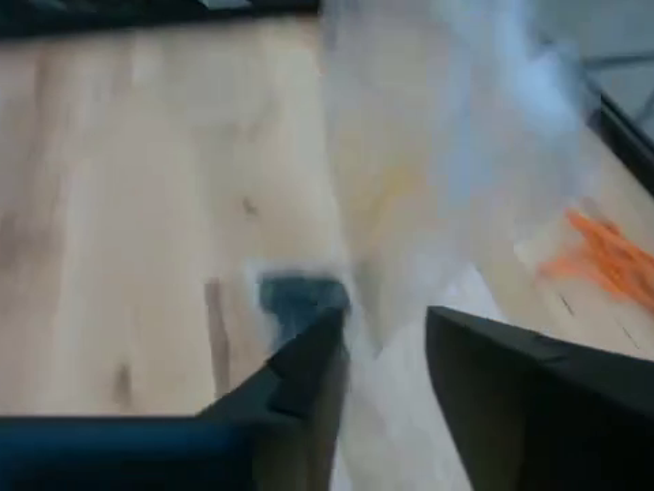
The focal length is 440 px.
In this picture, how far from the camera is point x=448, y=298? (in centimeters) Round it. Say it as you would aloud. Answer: Twenty-nine centimetres
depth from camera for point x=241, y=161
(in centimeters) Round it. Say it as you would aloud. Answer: Thirty-six centimetres
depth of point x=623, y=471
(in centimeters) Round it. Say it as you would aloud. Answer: Four centimetres
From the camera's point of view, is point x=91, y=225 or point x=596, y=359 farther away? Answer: Point x=91, y=225
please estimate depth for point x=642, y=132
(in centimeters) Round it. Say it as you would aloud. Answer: Thirty-seven centimetres
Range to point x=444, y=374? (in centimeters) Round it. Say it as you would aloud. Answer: Nine centimetres
